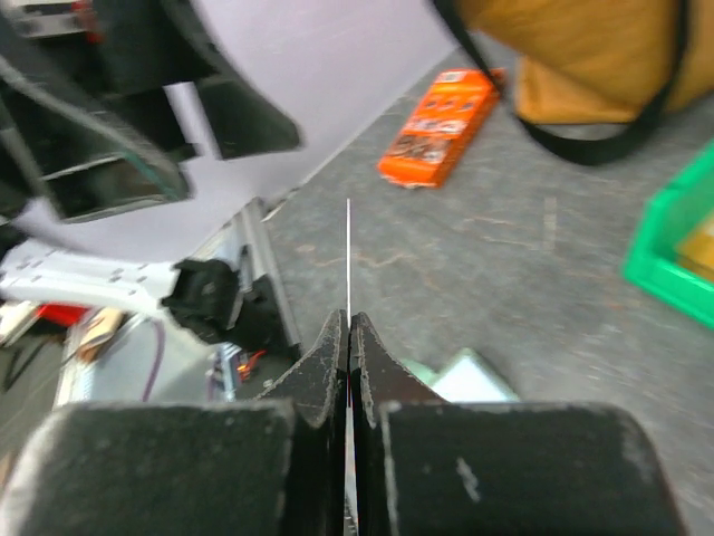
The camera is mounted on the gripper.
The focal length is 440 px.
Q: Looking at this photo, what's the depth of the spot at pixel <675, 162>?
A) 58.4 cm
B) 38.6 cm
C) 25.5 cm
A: B
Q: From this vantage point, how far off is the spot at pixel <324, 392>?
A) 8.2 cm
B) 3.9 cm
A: A
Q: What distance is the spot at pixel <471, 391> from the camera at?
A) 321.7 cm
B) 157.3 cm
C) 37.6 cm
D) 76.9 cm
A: C
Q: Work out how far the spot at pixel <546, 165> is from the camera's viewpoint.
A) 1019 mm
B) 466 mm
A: B
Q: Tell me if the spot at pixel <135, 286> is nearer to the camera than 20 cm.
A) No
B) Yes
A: A
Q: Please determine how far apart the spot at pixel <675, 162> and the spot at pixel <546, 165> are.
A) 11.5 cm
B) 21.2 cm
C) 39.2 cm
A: A
